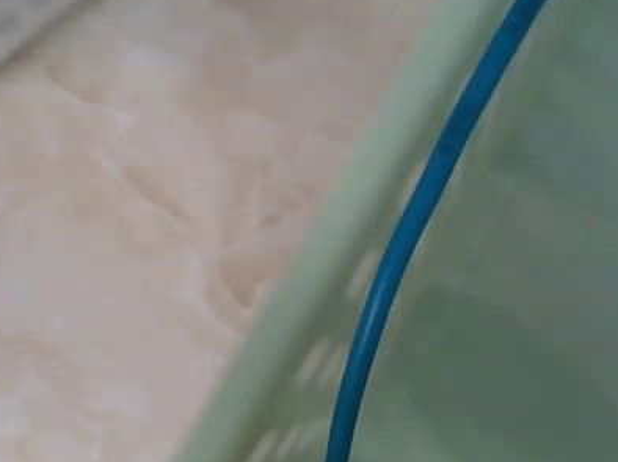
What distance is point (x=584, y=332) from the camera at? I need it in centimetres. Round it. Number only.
15
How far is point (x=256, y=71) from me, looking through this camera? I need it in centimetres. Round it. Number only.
17
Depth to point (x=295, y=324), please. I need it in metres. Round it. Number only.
0.15
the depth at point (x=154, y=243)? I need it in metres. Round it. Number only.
0.16
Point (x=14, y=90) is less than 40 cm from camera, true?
Yep
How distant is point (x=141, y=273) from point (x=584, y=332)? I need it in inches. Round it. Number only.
4
